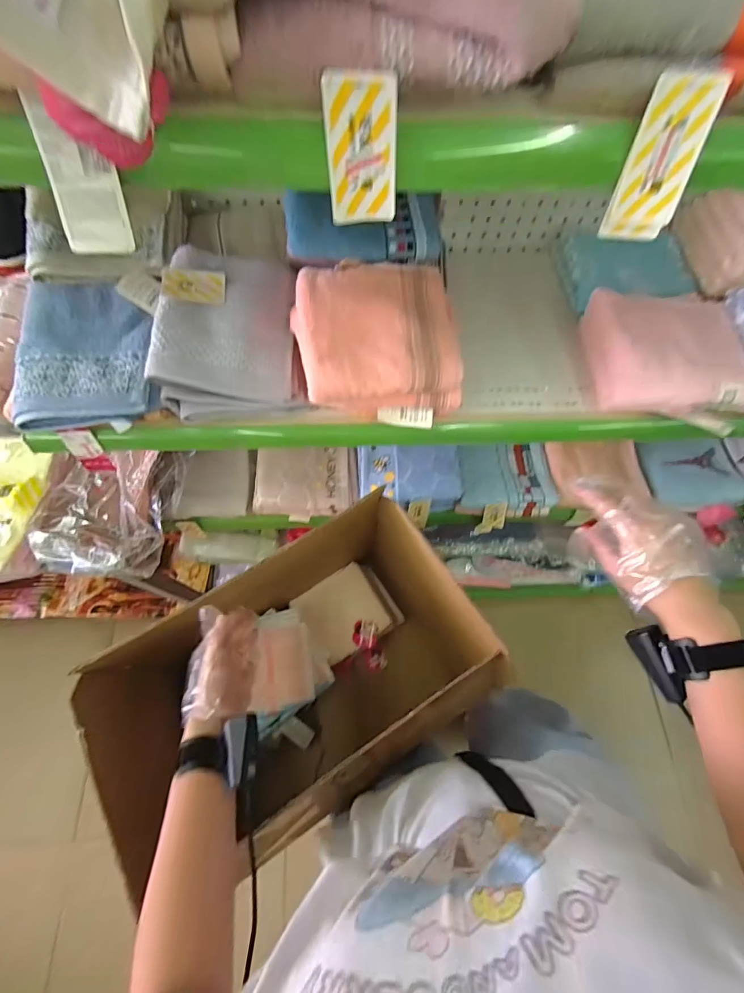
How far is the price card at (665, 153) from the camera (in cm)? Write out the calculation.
Opposite edges: (700, 67), (627, 241)
True size: about 11.6 cm
Size in pixels = sqrt((700 - 627)^2 + (241 - 67)^2) = 189 px
Focal length: about 410 px
Depth = focal length * true size / size in pixels = 410 * 11.6 / 189 = 25.2 cm
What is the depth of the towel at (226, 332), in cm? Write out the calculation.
Opposite edges: (190, 245), (190, 419)
True size: about 21.5 cm
Size in pixels = 419 - 245 = 174 px
Depth = focal length * true size / size in pixels = 410 * 21.5 / 174 = 50.7 cm
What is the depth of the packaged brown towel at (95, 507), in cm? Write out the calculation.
Opposite edges: (34, 558), (183, 465)
True size: about 30.9 cm
Size in pixels = sqrt((183 - 34)^2 + (558 - 465)^2) = 176 px
Depth = focal length * true size / size in pixels = 410 * 30.9 / 176 = 72.0 cm
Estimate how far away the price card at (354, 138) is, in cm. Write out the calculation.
Opposite edges: (358, 70), (358, 223)
True size: about 9.0 cm
Size in pixels = 223 - 70 = 153 px
Depth = focal length * true size / size in pixels = 410 * 9.0 / 153 = 24.1 cm
